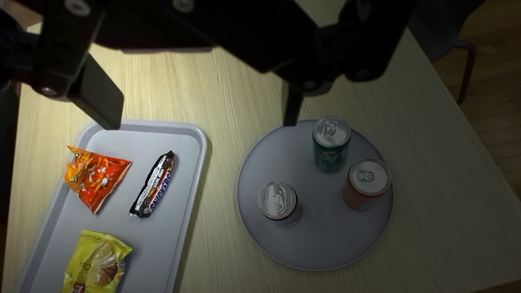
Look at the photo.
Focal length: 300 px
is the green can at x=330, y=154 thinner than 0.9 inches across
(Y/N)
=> N
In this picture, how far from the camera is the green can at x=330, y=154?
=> 17.6 inches
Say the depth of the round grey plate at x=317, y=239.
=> 19.1 inches
